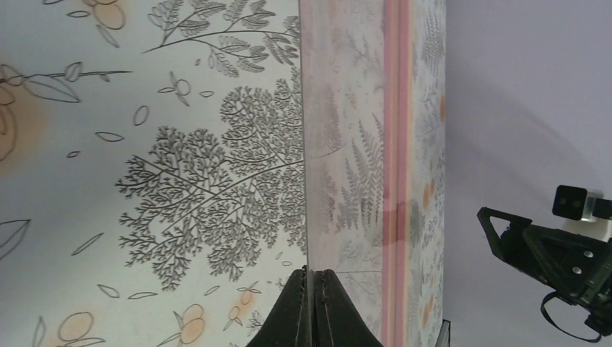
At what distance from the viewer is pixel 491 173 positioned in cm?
58.5

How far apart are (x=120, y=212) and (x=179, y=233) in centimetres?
2.4

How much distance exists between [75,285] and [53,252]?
1.2 cm

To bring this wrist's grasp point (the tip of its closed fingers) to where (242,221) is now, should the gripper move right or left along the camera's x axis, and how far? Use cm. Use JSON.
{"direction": "left", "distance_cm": 3.2}

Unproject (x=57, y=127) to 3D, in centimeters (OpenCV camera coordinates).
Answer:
(-6.7, -1.2, 8.3)

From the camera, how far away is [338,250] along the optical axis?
0.23 meters

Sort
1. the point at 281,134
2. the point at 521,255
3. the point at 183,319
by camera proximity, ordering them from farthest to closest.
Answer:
1. the point at 521,255
2. the point at 281,134
3. the point at 183,319

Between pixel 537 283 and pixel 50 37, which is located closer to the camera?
pixel 50 37

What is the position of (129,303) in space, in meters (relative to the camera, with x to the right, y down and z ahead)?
(-0.058, 0.043, 0.102)

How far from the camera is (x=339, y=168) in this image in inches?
8.77

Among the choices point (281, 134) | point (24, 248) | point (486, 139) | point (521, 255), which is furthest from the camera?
point (486, 139)

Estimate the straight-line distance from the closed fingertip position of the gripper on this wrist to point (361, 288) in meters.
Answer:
0.19

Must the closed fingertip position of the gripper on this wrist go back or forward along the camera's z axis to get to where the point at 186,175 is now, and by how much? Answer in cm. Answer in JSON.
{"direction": "forward", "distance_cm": 2.3}

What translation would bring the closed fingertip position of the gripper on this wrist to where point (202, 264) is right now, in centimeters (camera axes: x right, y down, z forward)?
(-4.4, 0.3, 3.0)

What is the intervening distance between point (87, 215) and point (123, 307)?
1.30 inches

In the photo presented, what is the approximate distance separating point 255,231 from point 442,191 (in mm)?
487

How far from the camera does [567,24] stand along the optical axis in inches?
19.13

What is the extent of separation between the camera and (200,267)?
125mm

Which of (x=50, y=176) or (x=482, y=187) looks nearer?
(x=50, y=176)

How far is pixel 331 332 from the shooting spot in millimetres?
57

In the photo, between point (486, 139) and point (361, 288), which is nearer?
point (361, 288)

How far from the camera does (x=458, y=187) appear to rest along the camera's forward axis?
621 mm

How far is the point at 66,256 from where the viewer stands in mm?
87

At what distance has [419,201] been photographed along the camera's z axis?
1.389 ft

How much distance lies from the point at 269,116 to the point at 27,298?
0.11 metres

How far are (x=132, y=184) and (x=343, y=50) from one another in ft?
0.56

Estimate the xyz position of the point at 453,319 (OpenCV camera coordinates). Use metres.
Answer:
(0.325, 0.326, 0.689)
